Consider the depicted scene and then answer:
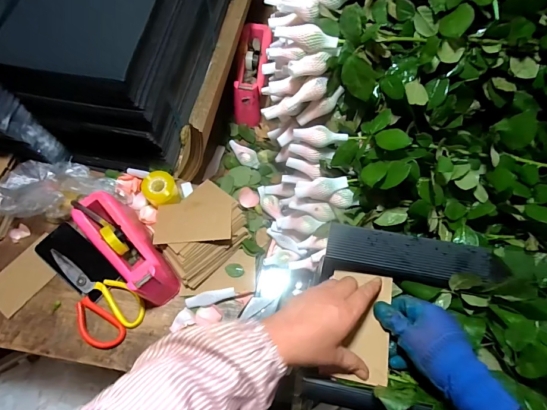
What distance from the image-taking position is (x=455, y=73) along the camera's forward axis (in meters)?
0.477

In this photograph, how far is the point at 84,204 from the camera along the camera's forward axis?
565mm

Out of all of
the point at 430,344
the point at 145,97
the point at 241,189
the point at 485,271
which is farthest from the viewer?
the point at 241,189

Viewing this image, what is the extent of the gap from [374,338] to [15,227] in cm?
66.9

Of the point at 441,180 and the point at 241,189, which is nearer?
the point at 441,180

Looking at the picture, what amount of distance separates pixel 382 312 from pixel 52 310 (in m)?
0.552

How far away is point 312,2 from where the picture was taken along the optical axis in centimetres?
50.1

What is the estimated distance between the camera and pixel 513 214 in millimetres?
498

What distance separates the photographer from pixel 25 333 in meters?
0.574

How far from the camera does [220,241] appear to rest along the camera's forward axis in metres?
0.612

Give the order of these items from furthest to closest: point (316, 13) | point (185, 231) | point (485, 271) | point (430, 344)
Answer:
1. point (185, 231)
2. point (316, 13)
3. point (485, 271)
4. point (430, 344)

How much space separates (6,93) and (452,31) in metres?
0.687

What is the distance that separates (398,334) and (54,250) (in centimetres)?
58.6

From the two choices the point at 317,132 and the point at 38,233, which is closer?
the point at 317,132

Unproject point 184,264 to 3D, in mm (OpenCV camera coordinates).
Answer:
(-155, 103, 589)

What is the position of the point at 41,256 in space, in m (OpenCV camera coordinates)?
(-0.426, 0.094, 0.625)

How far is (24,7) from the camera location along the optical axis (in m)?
0.580

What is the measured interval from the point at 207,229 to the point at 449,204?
0.396 meters

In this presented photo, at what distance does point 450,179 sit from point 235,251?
376 millimetres

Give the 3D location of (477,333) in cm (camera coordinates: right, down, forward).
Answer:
(25.1, 15.7, 41.8)

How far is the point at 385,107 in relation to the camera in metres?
0.519

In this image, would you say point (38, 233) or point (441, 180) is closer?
point (441, 180)

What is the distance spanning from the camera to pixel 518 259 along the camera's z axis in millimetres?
483
